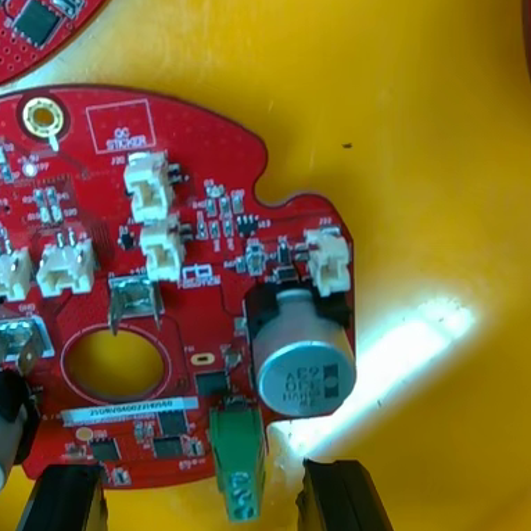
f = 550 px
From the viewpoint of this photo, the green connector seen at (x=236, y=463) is 10.2 centimeters away.
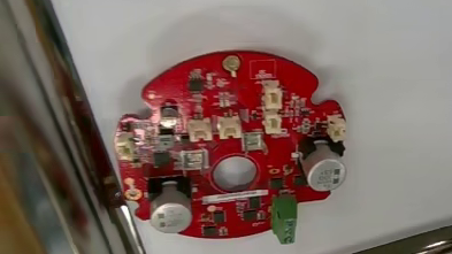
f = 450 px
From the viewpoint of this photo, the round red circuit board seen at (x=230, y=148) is 18.3 centimeters away.
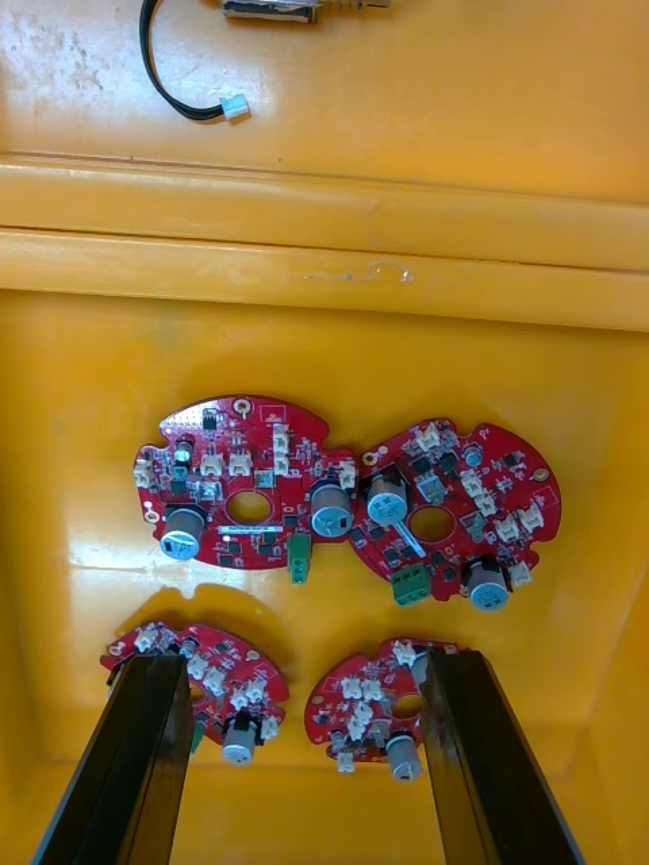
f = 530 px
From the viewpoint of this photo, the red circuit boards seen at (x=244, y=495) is 22.6 centimeters away.
